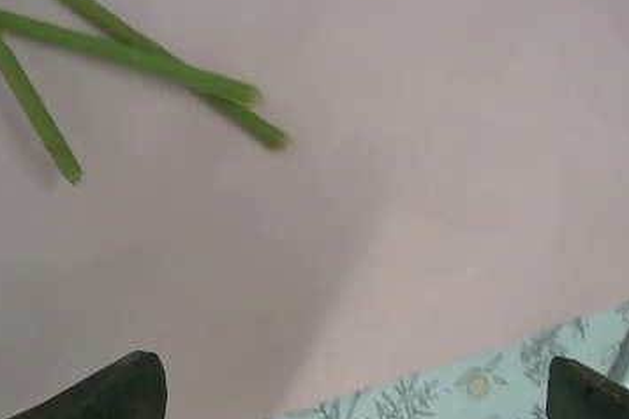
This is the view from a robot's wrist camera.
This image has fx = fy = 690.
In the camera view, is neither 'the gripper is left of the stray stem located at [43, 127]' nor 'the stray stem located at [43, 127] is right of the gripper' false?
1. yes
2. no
2
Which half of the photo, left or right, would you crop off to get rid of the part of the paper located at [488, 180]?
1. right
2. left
1
